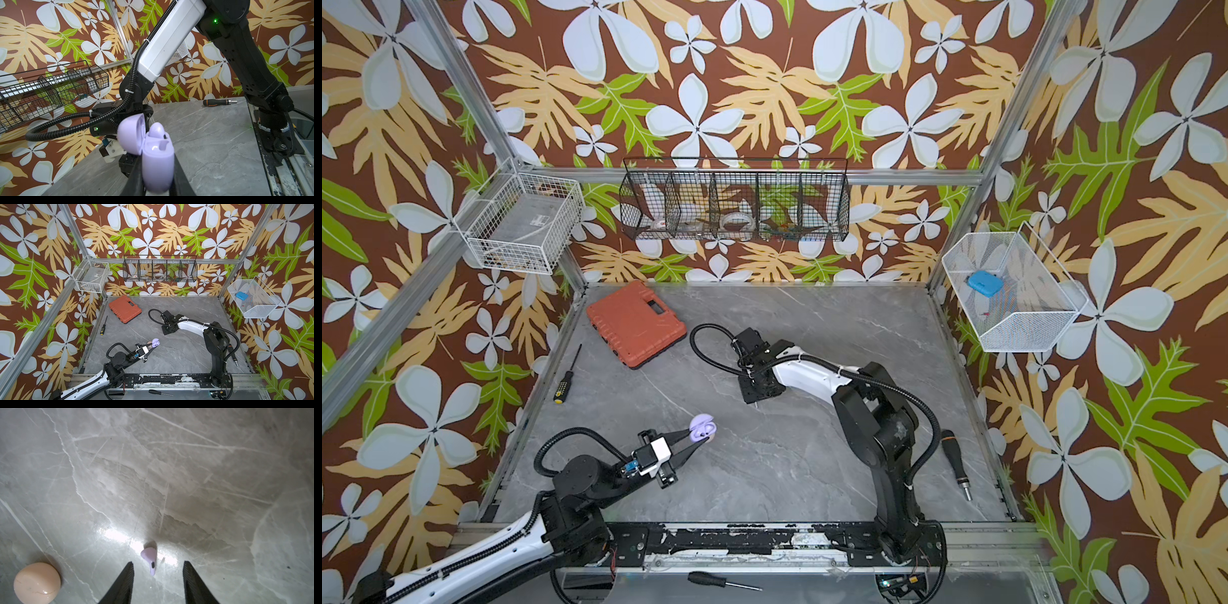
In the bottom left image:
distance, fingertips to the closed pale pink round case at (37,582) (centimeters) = 14
